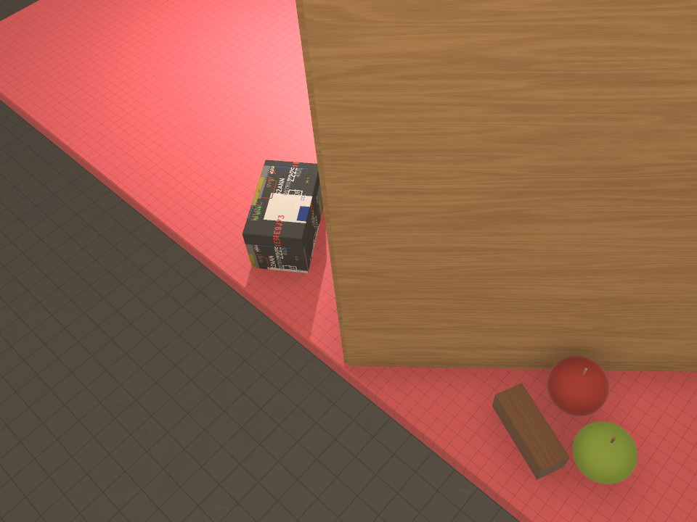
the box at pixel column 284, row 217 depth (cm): 82.2
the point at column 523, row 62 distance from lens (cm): 42.7
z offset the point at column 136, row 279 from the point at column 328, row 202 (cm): 121.7
